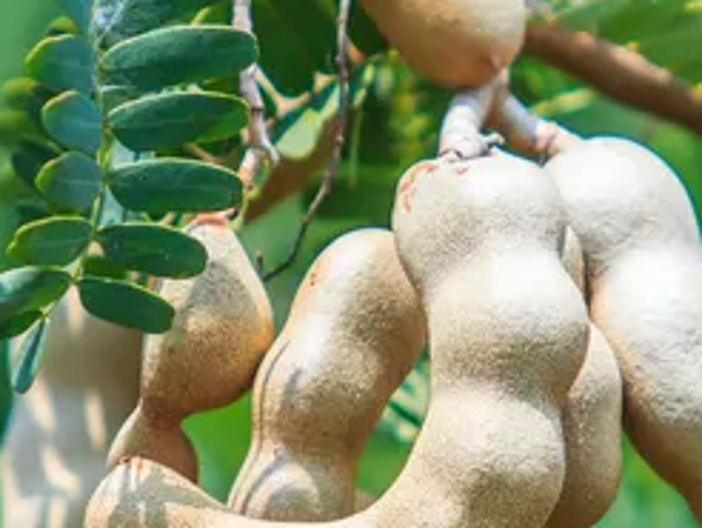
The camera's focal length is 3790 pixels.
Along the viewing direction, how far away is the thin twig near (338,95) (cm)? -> About 55.5 centimetres.
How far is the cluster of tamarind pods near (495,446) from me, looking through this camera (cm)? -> About 47.4 centimetres.
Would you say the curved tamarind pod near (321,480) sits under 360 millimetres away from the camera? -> No.
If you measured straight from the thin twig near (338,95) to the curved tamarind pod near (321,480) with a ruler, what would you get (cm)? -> About 7.9 centimetres.
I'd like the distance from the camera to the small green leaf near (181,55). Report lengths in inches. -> About 19.3 inches.
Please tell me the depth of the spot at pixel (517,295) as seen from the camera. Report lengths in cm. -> About 48.0 centimetres.
